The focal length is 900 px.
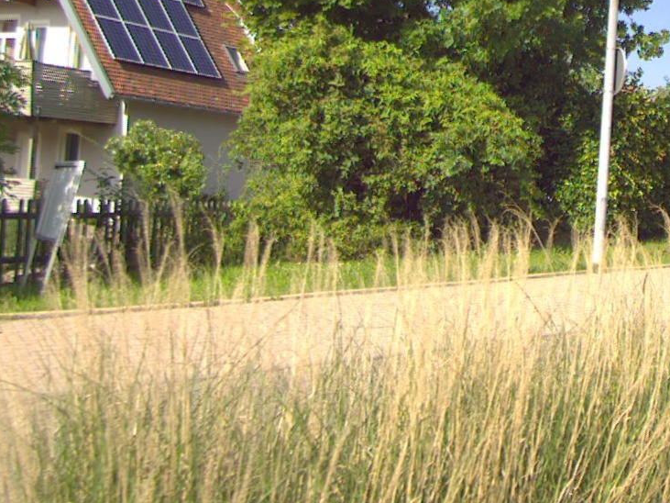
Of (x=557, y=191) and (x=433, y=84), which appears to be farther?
(x=557, y=191)

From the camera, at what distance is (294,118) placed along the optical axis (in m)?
11.7

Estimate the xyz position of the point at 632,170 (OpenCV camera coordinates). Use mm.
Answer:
(4738, -1212, 13790)

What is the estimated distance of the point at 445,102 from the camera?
12390 mm

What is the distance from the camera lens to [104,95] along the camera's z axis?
2691 cm

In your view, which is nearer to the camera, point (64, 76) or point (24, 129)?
point (64, 76)

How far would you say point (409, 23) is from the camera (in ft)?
42.8

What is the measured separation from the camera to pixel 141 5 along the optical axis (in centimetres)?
2890

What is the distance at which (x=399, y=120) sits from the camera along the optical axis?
39.3ft

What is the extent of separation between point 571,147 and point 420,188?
10.2ft

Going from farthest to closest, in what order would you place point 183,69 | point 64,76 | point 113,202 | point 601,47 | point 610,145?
point 183,69, point 64,76, point 610,145, point 113,202, point 601,47

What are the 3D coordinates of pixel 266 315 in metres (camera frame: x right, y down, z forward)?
(-0.57, 0.53, 8.19)

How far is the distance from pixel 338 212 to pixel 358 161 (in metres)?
0.94

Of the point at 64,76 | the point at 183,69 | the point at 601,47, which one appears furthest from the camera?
the point at 183,69

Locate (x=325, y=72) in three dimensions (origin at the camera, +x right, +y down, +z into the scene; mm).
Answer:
(-101, -2214, 11633)

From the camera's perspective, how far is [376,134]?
472 inches

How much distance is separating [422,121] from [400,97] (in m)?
0.47

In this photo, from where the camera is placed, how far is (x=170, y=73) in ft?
91.5

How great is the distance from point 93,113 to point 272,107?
15.9 metres

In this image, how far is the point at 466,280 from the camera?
996 cm

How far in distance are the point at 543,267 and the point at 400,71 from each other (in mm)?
3450

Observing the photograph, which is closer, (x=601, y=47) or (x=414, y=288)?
(x=414, y=288)

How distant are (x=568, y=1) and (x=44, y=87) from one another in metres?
16.1
